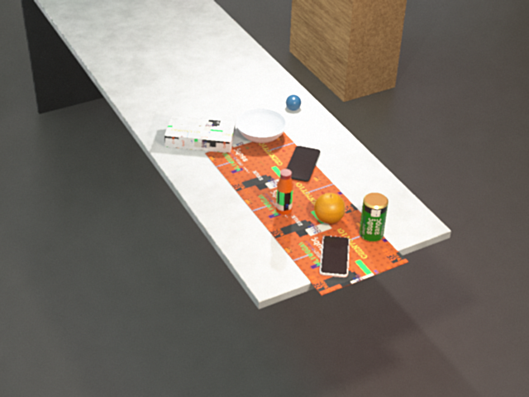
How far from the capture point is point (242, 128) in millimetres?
2811

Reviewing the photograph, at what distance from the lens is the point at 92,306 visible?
312.4 cm

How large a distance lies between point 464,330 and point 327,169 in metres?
0.799

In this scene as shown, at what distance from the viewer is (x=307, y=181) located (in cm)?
264.9

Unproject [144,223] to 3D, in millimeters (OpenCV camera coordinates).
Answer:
(-444, 93, 3454)

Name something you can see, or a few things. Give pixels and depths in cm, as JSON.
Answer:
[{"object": "ball", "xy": [293, 102], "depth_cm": 289.5}, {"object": "box", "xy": [200, 134], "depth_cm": 274.4}]

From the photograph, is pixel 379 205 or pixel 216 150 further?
pixel 216 150

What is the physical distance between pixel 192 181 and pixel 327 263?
497mm

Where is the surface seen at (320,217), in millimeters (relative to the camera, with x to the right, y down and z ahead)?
(148, 52, 2484)

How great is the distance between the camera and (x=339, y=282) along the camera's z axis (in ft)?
7.683

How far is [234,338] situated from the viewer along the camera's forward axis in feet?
9.938

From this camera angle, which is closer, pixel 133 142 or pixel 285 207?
pixel 285 207

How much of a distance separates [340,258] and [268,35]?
2.360 metres

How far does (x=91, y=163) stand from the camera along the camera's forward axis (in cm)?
372.8

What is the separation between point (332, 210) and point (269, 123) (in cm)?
49.1

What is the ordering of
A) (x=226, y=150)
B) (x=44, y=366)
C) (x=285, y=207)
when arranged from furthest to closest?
1. (x=44, y=366)
2. (x=226, y=150)
3. (x=285, y=207)

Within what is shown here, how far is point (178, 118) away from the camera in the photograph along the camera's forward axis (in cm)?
280.3

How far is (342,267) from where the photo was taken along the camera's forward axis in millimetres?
2372
